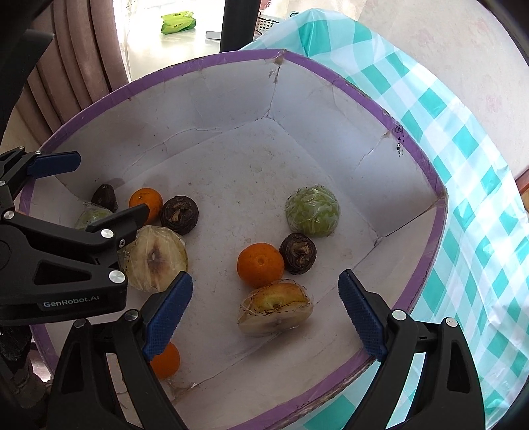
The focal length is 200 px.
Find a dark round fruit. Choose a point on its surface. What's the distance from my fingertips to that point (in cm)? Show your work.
Where the fingertips would meet: at (267, 275), depth: about 12.9 cm
Dark round fruit: at (298, 250), depth: about 18.7 cm
Ahead = object depth - fingertip depth = 18.7 - 12.9 = 5.8 cm
Right of the fingertips: about 2.9 cm
Down from the fingertips: about -0.8 cm
Straight-line distance = sqrt(ahead^2 + right^2 + down^2) = sqrt(5.8^2 + 2.9^2 + (-0.8)^2) = 6.5 cm
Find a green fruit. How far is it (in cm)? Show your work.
Location: (313, 208)
Edges: (285, 211), (339, 211)
Apparent size = 339 - 285 = 54 px
Real size: about 5.7 cm
Distance from the camera = focal length * real size / apparent size = 200 * 5.7 / 54 = 21.1 cm
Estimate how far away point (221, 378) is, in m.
0.137
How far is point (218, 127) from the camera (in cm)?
24.8
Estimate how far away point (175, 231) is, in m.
0.184
